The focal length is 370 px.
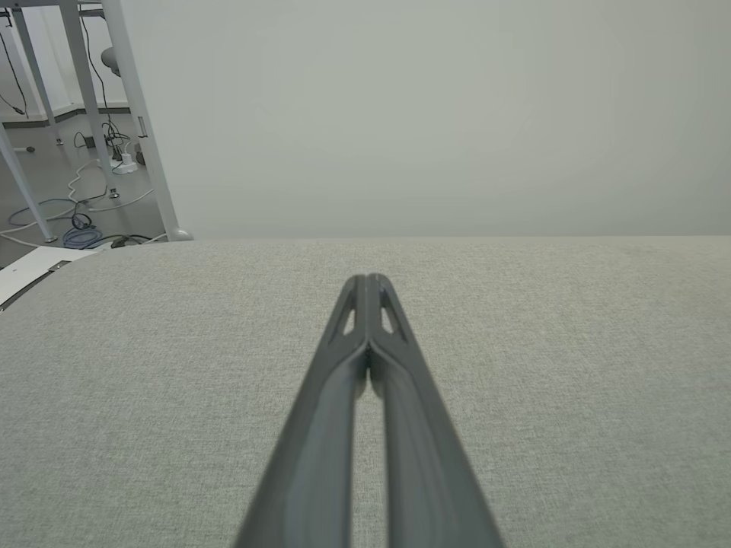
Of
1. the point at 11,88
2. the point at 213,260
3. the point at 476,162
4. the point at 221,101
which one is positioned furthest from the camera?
the point at 11,88

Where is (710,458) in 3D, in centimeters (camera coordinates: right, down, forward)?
(21.4, 11.5, 23.0)

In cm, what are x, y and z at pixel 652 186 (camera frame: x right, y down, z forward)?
(52.9, -16.1, 68.2)

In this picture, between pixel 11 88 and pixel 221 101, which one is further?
pixel 11 88

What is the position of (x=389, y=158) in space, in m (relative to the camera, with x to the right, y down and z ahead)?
(0.042, -0.201, 0.639)

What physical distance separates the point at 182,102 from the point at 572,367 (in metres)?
0.639

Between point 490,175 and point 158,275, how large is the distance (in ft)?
1.806

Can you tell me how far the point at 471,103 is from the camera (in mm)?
587

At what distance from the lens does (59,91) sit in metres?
2.489

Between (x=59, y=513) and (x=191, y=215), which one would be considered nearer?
(x=59, y=513)

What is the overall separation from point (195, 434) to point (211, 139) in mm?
523

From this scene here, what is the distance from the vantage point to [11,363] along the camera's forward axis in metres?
0.289

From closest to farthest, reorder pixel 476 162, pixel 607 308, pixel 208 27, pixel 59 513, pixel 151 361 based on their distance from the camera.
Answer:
pixel 59 513
pixel 151 361
pixel 607 308
pixel 208 27
pixel 476 162

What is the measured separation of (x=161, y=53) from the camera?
53.3cm

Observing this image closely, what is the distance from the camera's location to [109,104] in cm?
249.9

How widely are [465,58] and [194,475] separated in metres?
0.608

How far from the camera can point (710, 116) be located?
60.8 centimetres

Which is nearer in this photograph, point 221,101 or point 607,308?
point 607,308

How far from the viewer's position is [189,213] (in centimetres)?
69.8

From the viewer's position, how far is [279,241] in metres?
0.473

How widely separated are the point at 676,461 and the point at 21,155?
2.844 m

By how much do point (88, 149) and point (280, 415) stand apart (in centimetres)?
243.5

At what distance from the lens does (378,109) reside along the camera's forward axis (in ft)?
1.934
